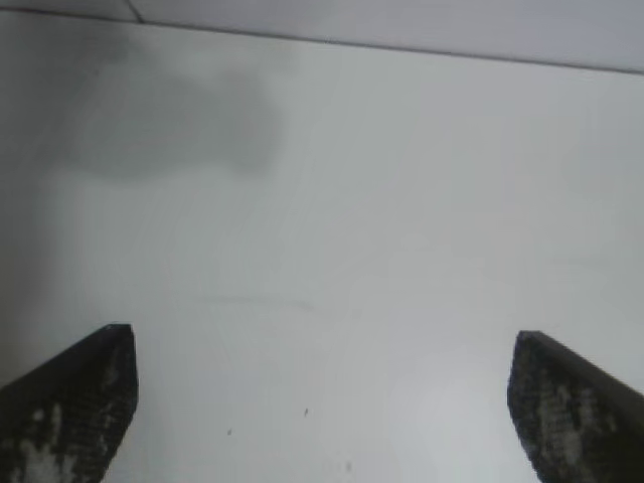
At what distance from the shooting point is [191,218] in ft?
1.06

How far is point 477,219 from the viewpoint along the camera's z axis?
13.00 inches

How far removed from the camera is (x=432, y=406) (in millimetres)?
325

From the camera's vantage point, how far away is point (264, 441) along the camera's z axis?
32.1cm

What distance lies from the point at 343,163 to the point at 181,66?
119 mm

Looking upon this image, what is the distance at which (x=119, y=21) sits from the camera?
329 mm

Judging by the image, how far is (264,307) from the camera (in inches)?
12.74

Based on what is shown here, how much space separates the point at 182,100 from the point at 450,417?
261 millimetres

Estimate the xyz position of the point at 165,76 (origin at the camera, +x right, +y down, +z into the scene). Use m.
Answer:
(-0.101, -0.097, 0.327)

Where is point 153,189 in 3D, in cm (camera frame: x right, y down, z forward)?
(-10.7, -2.5, 32.4)

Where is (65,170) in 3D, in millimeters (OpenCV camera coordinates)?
(-160, -37, 322)

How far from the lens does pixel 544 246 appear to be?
0.33 meters

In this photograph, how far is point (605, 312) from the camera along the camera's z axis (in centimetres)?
33.1

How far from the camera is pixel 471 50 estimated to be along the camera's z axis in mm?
330

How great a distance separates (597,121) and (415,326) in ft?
0.58

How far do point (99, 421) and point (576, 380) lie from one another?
91mm

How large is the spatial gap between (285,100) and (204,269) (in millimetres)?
119

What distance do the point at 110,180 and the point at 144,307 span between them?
82 millimetres
